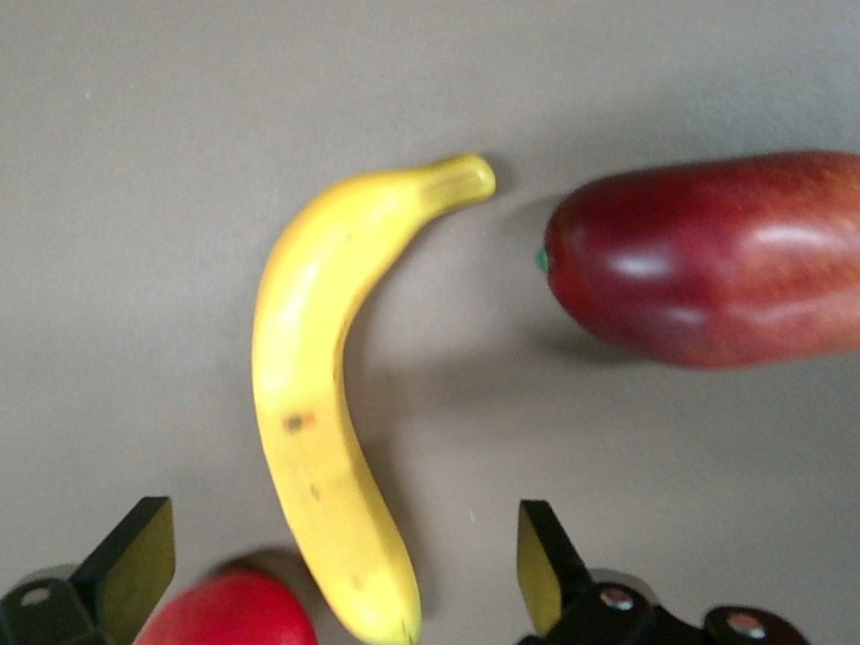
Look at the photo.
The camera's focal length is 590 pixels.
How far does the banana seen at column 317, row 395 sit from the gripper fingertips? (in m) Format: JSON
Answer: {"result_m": 0.055}
